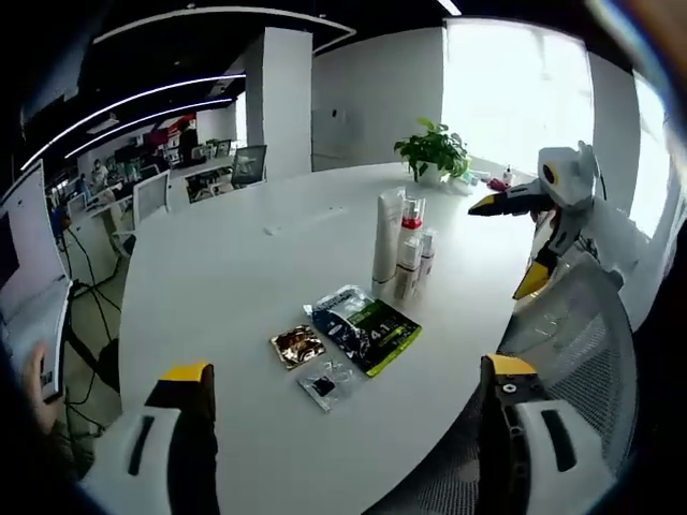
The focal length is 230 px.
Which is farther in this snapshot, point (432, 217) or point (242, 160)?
point (242, 160)

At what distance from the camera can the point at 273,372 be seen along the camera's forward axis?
26.3cm

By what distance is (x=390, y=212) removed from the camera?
314mm

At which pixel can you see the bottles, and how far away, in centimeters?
[403,249], 32.5 centimeters

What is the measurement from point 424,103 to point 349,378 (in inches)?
115.27

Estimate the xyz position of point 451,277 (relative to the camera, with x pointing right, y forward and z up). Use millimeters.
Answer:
(220, 445, -42)

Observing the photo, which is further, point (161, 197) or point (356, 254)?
point (161, 197)

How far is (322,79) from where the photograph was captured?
299.4 cm

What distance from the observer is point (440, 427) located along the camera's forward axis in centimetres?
19.5

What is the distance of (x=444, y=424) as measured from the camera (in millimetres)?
198

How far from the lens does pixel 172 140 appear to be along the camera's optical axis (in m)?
2.883

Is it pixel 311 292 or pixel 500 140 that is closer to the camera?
pixel 311 292

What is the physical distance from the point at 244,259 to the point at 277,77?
9.757 feet

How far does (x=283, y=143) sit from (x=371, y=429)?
318.6 cm

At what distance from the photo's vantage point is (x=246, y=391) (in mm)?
233

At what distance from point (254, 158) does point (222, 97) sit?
420.9 cm

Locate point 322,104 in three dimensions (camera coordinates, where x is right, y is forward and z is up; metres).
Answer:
(-0.425, 3.213, 2.603)

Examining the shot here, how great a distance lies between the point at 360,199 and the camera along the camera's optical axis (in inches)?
33.67
